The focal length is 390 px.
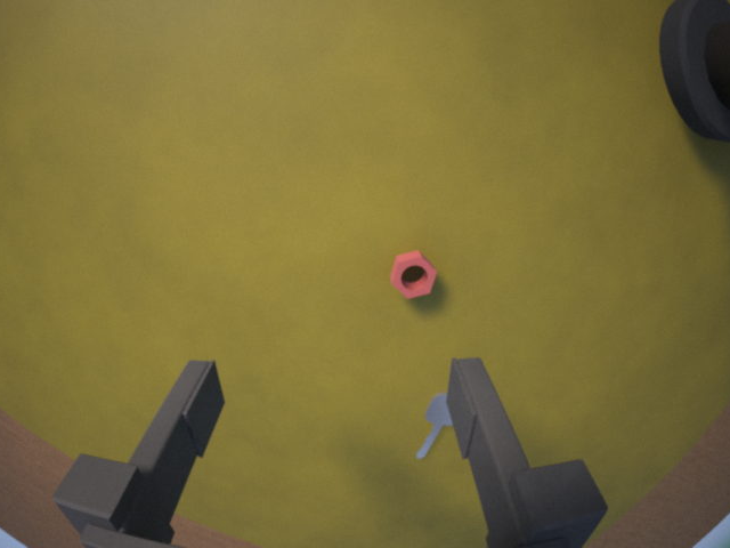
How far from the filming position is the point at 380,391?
22.1 centimetres

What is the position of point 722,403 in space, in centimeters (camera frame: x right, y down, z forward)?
(34.0, 12.1, 24.7)

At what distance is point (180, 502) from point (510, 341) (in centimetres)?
29.0

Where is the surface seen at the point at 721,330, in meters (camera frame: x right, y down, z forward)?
(0.281, 0.044, 0.216)

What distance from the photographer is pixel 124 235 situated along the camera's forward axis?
0.184 metres

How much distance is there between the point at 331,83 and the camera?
161mm

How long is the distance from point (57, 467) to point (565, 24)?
2.635 meters

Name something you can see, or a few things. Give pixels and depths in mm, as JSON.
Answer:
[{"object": "key", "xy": [437, 419], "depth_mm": 227}, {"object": "nut", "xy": [419, 284], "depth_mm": 192}]

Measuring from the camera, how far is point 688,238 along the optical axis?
0.189 m

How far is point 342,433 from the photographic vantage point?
233mm

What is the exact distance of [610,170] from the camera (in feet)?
0.577

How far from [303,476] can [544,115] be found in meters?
0.268

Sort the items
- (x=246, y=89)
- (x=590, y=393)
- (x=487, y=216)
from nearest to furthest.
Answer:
1. (x=246, y=89)
2. (x=487, y=216)
3. (x=590, y=393)

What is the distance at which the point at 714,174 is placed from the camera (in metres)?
0.174

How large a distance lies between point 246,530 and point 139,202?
0.280 meters

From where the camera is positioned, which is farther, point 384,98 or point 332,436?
point 332,436

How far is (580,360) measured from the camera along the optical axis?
0.218 m

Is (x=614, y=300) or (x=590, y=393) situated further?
(x=590, y=393)
